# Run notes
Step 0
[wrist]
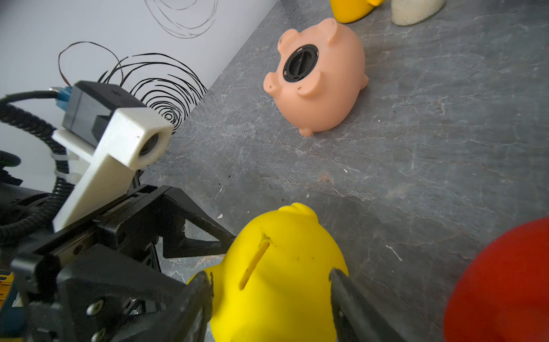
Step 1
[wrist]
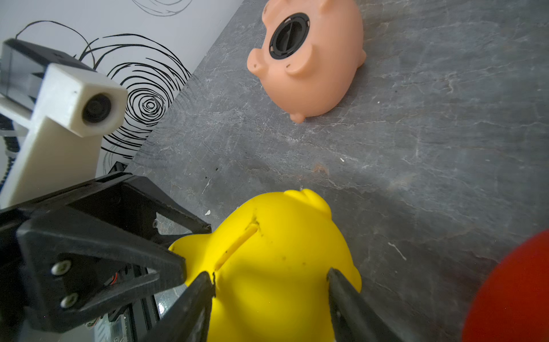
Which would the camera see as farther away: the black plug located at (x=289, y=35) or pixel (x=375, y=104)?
pixel (x=375, y=104)
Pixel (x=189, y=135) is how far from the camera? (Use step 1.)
0.406m
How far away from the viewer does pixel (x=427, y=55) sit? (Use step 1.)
0.201m
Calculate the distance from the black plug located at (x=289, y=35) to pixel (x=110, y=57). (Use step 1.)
0.517m
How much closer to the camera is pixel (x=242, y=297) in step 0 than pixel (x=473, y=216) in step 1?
0.022m
